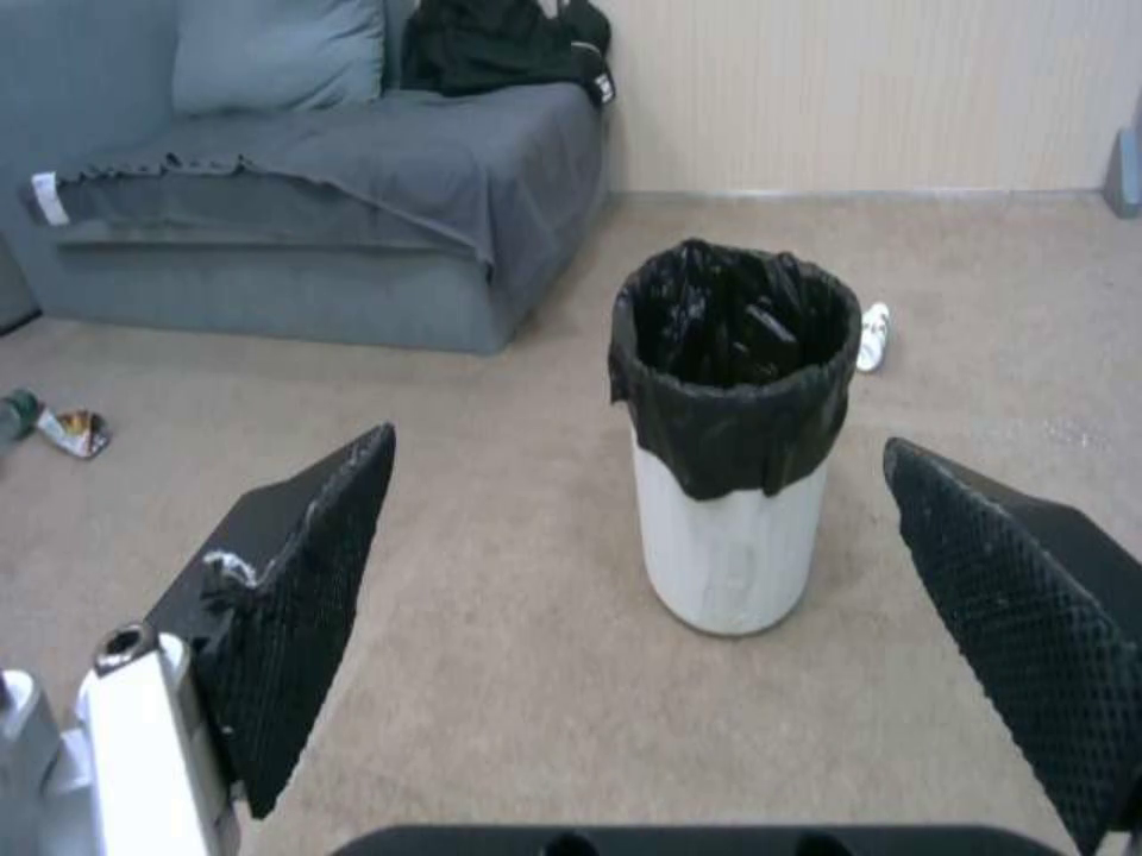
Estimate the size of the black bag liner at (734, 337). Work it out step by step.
Actual size ≈ 25.4 cm
Edge pixels: (709, 498), (748, 250)
Size in the image = sqrt((748 - 709)^2 + (498 - 250)^2) = 251 px
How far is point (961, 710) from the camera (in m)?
0.561
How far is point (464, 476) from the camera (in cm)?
90.1
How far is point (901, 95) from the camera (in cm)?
140.5
